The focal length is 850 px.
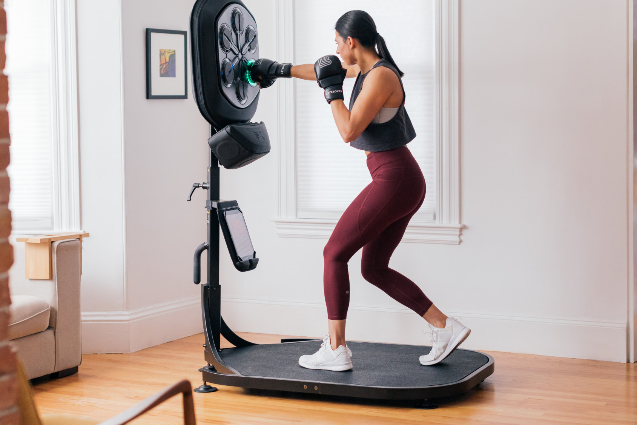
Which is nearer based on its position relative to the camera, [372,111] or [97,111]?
[372,111]

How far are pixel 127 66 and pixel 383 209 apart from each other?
1.84 m

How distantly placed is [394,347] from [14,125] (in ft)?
8.15

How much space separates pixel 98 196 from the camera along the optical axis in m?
4.77

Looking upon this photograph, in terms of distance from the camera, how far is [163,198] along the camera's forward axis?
497 centimetres

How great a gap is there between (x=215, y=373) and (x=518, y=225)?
1825mm

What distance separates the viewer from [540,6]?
4.49 metres

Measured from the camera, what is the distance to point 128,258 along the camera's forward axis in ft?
15.7

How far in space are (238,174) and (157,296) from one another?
0.91 meters

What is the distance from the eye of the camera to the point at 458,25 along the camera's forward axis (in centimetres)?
465

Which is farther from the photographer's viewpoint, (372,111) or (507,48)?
(507,48)

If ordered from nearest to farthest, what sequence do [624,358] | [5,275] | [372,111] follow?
[5,275]
[372,111]
[624,358]

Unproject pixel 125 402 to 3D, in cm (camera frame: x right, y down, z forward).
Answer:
(-87, 85, 383)

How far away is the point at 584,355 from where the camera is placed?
4.48m

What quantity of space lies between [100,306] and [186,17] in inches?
71.0

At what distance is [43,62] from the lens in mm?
4773

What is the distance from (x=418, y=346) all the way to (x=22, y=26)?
283 centimetres

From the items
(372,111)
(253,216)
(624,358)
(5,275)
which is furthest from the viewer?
(253,216)

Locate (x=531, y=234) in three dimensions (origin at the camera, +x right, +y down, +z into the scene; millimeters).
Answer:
(1152, 119, 4585)

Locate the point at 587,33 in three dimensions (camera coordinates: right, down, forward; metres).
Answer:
(1.41, -0.93, 4.40)

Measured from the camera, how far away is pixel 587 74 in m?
4.41

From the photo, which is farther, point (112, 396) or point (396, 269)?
point (396, 269)

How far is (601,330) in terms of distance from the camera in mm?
4442
